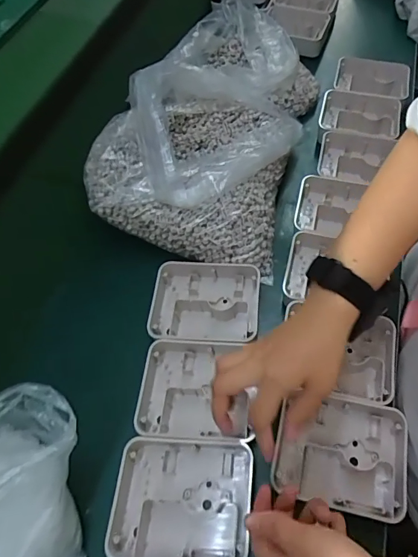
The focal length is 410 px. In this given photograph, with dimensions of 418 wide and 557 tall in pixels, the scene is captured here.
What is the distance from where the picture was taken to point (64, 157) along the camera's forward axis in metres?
0.725

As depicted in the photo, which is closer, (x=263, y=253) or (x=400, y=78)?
(x=263, y=253)

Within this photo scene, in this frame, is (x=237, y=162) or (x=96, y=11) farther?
(x=96, y=11)

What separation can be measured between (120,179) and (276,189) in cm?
21.5

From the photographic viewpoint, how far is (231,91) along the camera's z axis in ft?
1.945

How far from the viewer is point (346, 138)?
1.968 ft

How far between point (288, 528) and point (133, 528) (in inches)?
8.03

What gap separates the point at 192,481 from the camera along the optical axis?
0.454 m

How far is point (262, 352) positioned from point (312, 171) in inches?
15.43

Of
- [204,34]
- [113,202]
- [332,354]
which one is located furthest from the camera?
[204,34]

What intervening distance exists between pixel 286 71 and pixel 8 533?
640 mm

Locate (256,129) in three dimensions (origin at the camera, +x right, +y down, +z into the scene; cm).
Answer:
(7.1, -22.4, 57.8)

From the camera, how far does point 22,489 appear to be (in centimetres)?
34.3

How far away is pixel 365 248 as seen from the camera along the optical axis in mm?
328

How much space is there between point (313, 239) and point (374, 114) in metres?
0.289

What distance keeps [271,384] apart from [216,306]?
210 mm

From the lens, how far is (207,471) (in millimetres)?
453

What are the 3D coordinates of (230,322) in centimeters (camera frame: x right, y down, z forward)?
(2.9, 5.2, 52.5)

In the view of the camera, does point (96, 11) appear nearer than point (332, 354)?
No

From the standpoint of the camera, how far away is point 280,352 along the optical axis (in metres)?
0.341

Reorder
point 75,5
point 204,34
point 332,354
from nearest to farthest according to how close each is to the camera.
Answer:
point 332,354 → point 204,34 → point 75,5

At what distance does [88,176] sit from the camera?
20.80 inches

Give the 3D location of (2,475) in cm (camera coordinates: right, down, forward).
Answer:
(-14.3, 13.6, 33.2)
